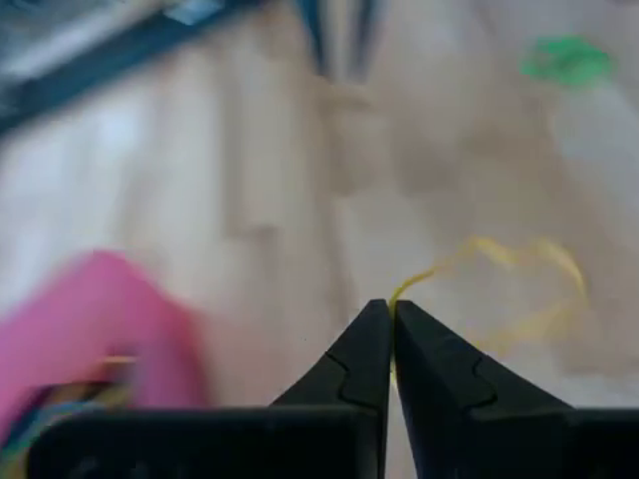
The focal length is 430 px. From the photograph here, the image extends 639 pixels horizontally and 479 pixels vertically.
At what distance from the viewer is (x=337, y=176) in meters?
0.28

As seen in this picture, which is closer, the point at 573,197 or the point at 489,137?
the point at 573,197

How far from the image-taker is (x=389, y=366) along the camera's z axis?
71 mm

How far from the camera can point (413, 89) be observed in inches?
11.46

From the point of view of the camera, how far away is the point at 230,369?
248 mm

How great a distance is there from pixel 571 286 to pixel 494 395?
0.527ft

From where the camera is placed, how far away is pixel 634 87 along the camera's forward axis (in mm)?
223

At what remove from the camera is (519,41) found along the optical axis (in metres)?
0.27

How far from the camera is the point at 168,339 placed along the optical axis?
0.25 m

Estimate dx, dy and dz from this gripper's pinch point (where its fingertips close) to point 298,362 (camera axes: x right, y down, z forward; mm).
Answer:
(-29, 46, 124)

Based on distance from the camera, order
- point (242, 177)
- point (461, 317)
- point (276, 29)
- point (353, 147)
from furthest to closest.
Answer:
point (276, 29), point (242, 177), point (353, 147), point (461, 317)

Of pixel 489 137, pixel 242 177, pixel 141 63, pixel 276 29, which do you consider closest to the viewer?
pixel 489 137

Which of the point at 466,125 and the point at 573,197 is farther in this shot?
the point at 466,125

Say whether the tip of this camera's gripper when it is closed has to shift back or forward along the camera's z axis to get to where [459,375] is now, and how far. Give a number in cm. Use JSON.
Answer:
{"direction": "back", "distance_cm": 4.3}

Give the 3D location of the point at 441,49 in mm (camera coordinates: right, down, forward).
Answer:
(86, -134, 298)

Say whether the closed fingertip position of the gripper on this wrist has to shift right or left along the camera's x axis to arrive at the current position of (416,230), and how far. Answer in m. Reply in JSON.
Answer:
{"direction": "right", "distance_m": 0.036}

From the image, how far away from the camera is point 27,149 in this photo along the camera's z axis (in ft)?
1.59

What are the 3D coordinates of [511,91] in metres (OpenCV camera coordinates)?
(0.118, -0.091, 0.256)

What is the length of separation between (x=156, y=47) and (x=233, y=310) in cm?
34.3

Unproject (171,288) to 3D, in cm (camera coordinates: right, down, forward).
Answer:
(-9.9, 3.3, 29.8)

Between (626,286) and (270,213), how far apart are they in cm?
20.6

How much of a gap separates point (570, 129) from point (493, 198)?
0.06 meters

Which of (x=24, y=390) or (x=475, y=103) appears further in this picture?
(x=24, y=390)

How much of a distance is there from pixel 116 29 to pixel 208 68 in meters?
0.18

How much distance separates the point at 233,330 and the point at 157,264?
9.2cm

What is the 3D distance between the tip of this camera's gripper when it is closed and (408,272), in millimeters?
125

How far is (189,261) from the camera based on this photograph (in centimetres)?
30.3
